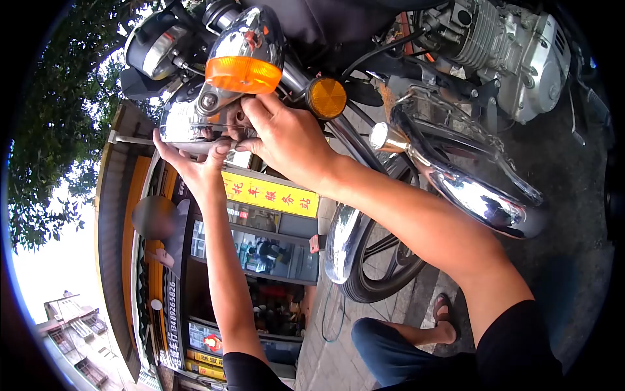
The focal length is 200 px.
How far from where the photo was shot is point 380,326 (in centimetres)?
49.4

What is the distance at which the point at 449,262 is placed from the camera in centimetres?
18.7

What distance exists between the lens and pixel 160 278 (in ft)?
6.562

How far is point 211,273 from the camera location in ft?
0.951

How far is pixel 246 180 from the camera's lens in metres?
2.724

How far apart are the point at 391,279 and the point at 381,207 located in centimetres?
60.2

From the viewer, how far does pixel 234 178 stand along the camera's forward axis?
263.5 cm

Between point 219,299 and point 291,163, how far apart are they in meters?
0.267

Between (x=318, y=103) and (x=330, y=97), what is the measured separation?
1.9 cm

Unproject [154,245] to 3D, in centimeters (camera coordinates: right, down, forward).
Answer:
(-225.1, 70.5, 206.5)

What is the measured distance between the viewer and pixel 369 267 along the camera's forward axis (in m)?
1.383

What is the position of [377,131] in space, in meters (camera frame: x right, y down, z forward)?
(0.053, -0.054, 0.160)

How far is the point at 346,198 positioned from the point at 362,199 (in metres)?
0.019

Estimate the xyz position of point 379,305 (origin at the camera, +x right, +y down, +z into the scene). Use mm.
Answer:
(438, 759, 1170)

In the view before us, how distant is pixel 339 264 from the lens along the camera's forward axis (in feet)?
1.614

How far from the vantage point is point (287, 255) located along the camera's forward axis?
4.281 metres
